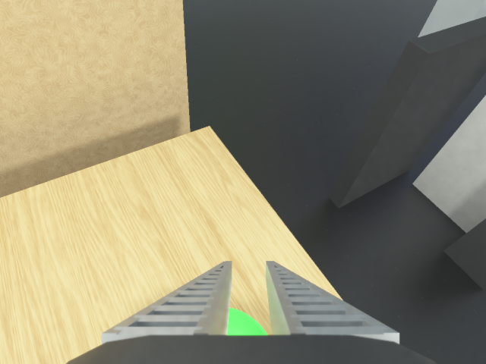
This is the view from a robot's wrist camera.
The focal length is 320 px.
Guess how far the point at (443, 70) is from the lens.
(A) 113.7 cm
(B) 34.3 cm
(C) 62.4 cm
(A) 113.7 cm
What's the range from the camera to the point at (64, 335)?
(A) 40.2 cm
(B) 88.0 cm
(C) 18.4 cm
(A) 40.2 cm
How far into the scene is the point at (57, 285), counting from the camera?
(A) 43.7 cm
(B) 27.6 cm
(A) 43.7 cm
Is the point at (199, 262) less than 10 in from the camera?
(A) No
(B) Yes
(A) No
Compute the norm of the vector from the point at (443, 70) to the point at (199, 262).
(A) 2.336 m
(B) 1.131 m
(B) 1.131 m
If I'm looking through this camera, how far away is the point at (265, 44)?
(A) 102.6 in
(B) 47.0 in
(A) 102.6 in
